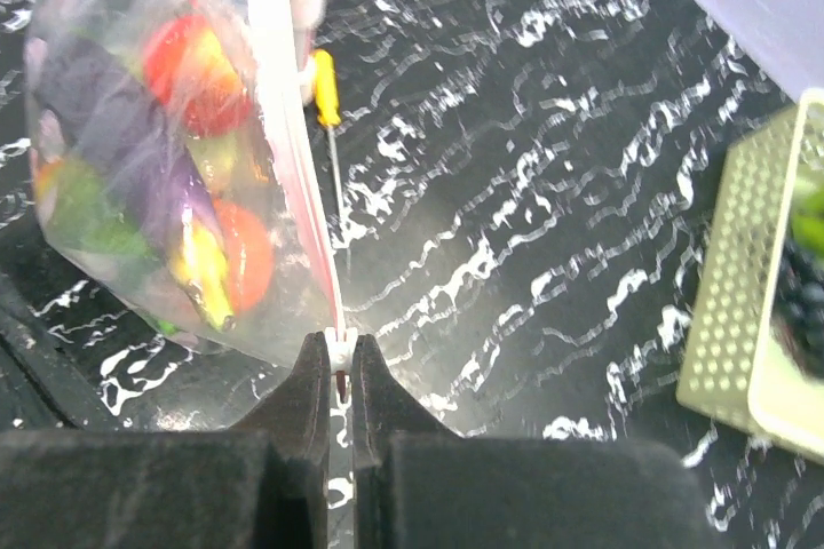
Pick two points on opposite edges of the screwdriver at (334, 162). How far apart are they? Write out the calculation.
True size ≈ 15.9 cm
Opposite edges: (320, 49), (342, 226)
Apparent size = √((342 − 320)² + (226 − 49)²) = 178 px
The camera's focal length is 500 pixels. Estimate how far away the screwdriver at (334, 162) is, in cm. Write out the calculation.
Depth = focal length × true size / apparent size = 500 × 15.9 / 178 = 44.7 cm
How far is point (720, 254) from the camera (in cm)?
44.8
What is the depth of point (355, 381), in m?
0.104
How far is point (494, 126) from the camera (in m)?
0.468
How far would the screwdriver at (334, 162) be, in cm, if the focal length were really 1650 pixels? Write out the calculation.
Depth = focal length × true size / apparent size = 1650 × 15.9 / 178 = 147.4 cm
